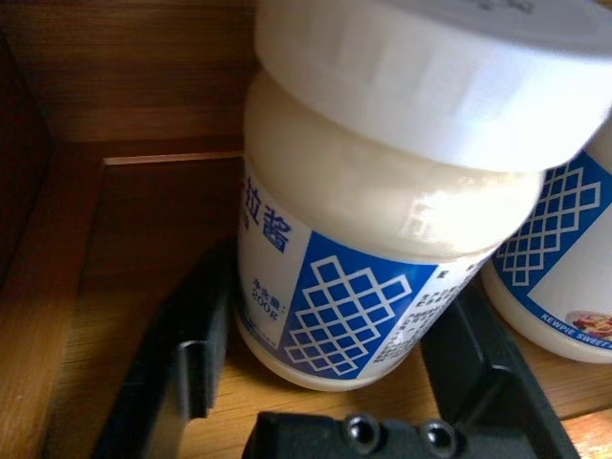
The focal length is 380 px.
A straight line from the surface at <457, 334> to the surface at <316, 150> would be 2.1 in long.
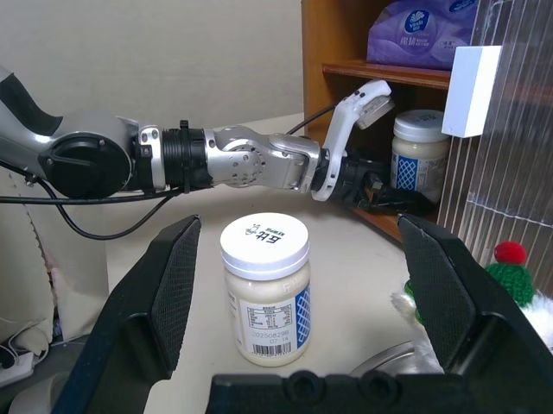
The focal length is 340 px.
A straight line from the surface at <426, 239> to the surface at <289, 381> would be 2.1 in long.
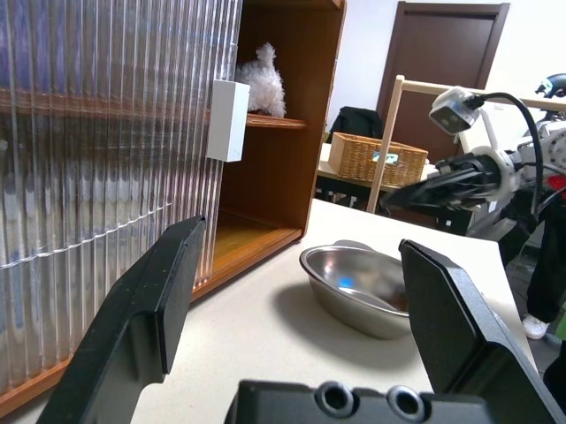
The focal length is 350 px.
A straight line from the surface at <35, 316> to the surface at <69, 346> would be 1.3 in long.
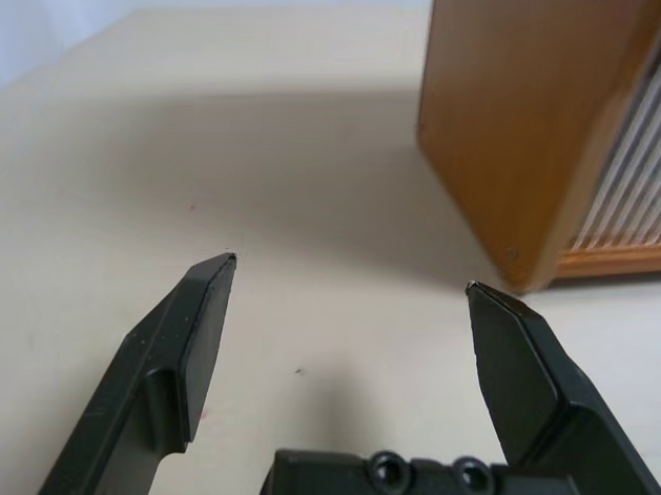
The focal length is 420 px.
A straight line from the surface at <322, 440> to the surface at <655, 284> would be 6.3 in long.
